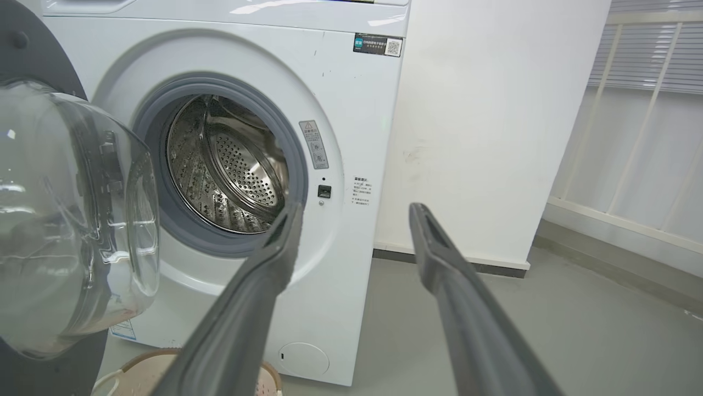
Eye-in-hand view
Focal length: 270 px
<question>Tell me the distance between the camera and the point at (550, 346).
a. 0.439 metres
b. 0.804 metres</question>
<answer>b</answer>
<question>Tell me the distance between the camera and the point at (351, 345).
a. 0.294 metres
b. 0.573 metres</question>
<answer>b</answer>
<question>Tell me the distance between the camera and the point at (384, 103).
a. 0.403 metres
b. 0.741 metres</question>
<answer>a</answer>
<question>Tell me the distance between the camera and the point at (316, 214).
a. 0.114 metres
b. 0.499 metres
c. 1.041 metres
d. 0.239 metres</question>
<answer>b</answer>
